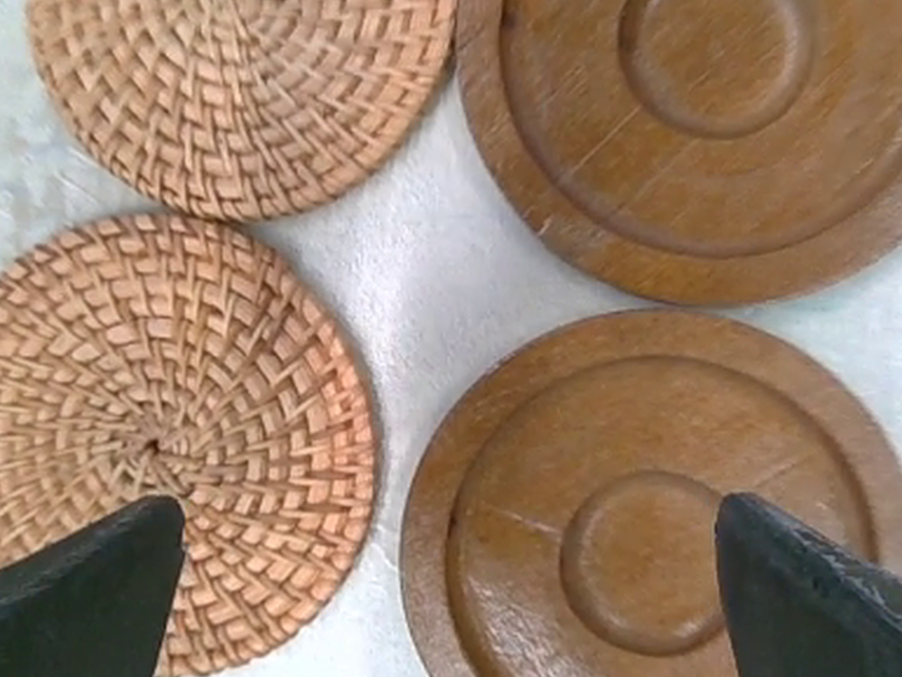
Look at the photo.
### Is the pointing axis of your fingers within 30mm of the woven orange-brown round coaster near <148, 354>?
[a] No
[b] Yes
[a] No

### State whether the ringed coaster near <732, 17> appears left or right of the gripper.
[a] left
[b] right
[b] right

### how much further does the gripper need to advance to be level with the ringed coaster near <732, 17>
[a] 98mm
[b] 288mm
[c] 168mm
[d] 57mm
[a] 98mm

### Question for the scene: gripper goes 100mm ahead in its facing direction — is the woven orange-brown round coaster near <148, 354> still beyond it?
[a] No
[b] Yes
[a] No

